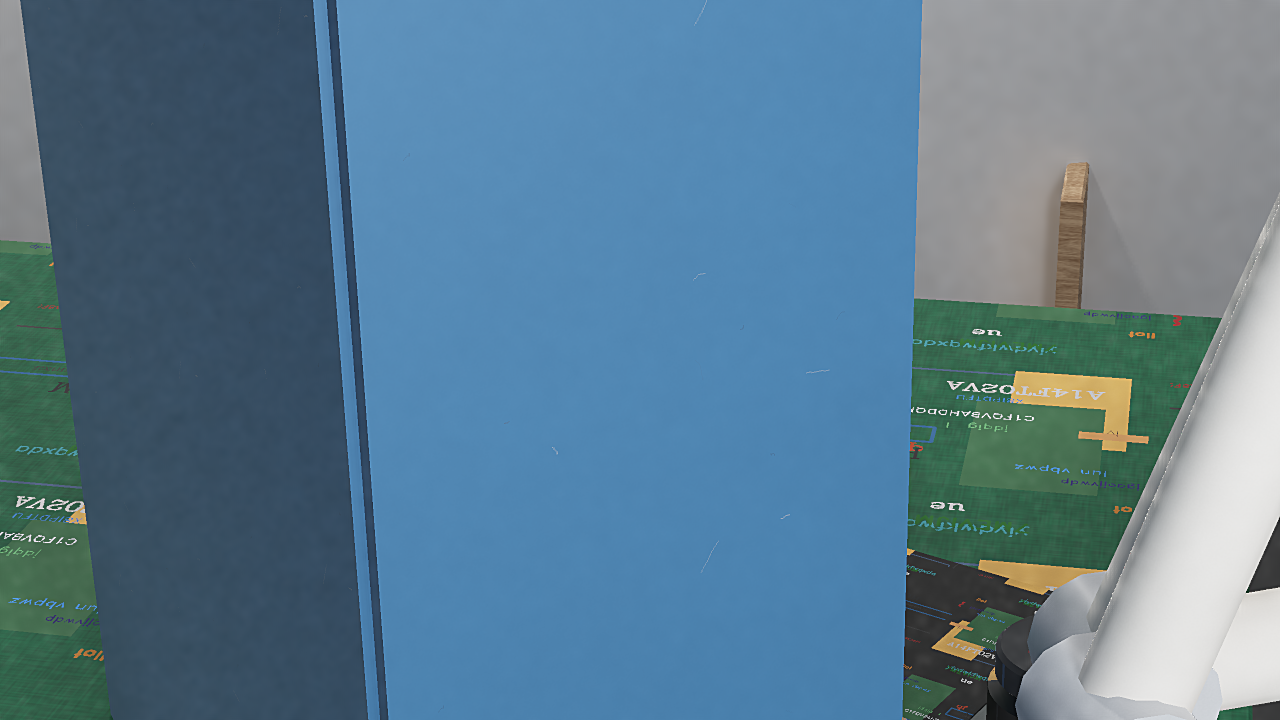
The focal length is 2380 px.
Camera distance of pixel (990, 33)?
347.8 cm
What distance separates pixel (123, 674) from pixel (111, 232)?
26.1 cm
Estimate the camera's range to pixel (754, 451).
69.6 cm
